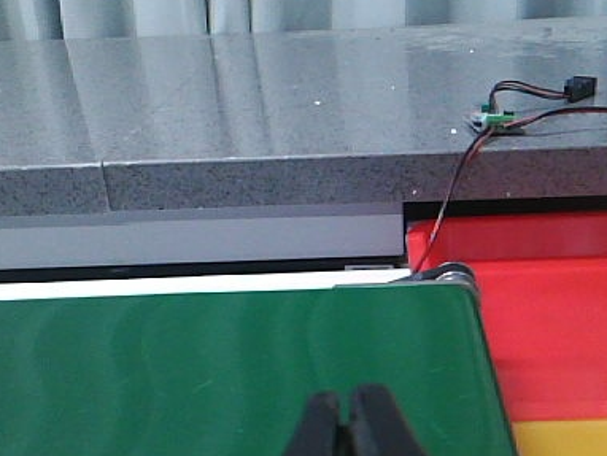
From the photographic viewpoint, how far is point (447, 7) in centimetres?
122.4

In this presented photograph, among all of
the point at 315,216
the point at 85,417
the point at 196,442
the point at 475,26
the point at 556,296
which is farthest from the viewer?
the point at 475,26

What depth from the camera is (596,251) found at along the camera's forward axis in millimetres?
575

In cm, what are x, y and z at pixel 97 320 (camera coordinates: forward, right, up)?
(41.5, -10.7, -4.8)

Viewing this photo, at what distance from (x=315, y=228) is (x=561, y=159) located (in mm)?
187

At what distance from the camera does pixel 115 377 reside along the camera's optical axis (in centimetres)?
36.4

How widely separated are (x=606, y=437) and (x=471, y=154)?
23.9 cm

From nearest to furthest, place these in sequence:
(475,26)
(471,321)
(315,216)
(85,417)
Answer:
(85,417)
(471,321)
(315,216)
(475,26)

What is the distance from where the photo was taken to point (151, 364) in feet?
1.22

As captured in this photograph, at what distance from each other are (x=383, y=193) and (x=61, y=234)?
258mm

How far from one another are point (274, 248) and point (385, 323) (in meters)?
0.23

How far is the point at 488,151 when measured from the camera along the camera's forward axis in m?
0.55

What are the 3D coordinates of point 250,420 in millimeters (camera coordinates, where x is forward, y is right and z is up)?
(326, -22, -80)

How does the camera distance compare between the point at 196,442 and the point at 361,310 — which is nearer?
the point at 196,442

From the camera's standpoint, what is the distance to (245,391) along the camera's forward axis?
346 millimetres

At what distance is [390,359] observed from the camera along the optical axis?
0.36 meters

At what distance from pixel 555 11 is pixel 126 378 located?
102.5 cm

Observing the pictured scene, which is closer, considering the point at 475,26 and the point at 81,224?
the point at 81,224

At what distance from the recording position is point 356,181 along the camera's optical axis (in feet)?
1.86

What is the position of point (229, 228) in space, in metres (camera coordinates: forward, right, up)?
(0.610, -0.057, 0.000)

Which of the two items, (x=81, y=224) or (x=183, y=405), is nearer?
(x=183, y=405)

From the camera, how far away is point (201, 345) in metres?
0.38

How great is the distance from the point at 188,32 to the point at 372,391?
1173 mm
